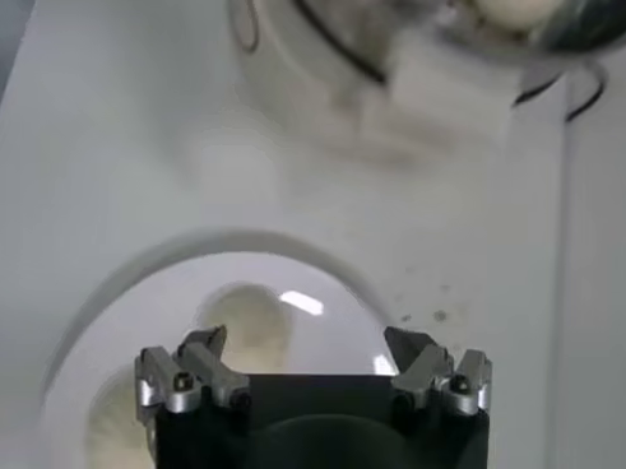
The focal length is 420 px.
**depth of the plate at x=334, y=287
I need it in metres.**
0.376 metres

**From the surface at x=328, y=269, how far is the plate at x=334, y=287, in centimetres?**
2.0 centimetres

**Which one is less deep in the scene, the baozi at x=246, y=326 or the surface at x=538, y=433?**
The baozi at x=246, y=326

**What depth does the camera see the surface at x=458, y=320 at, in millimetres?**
425 millimetres

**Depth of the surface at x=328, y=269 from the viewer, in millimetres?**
388 millimetres

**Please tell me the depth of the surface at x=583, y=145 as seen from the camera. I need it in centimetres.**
50.7 centimetres

